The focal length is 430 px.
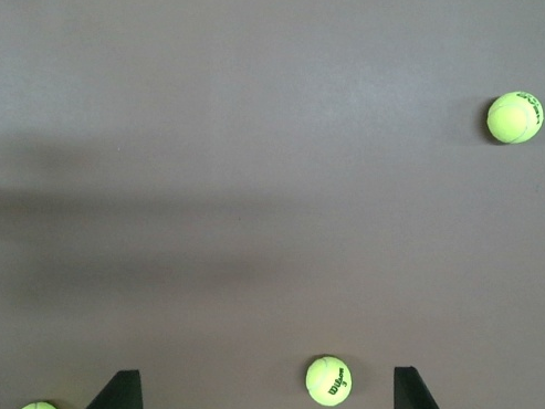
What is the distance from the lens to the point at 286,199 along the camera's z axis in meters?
0.62

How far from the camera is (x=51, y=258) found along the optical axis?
66.8cm

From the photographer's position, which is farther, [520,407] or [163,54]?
[520,407]

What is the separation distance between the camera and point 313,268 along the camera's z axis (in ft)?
2.10

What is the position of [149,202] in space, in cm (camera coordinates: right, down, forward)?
(-18.0, -0.2, 64.1)

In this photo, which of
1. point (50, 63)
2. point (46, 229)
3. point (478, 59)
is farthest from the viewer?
point (46, 229)

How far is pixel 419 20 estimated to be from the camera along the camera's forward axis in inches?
22.46

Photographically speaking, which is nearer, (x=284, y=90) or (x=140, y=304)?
(x=284, y=90)

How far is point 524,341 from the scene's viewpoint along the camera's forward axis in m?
0.63

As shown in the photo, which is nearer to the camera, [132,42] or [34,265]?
[132,42]

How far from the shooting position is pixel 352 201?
24.33 inches

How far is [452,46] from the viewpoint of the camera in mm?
572

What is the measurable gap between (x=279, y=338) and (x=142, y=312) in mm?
217

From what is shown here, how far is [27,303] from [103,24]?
43.7cm

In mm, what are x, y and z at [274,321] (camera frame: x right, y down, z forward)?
(4, 181, 657)

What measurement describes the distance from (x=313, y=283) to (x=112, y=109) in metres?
0.39

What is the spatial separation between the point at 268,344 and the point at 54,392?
1.192 feet

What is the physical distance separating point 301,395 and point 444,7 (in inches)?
24.03

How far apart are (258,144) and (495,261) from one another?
39.2 centimetres

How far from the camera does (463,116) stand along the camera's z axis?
58.6cm

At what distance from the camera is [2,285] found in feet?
2.23

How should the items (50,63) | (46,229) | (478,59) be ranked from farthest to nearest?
(46,229) > (50,63) > (478,59)

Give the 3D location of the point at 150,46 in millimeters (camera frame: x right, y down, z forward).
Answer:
(-167, -217, 604)
